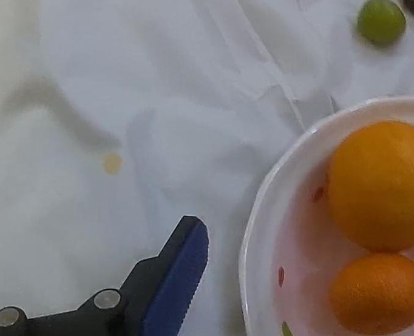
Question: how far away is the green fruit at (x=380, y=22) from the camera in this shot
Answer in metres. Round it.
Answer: 0.20 m

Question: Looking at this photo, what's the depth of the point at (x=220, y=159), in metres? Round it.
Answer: 0.19 m

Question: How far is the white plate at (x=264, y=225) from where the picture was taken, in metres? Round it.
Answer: 0.17 m

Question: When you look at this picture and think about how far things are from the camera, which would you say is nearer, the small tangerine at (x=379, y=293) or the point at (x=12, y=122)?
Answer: The small tangerine at (x=379, y=293)

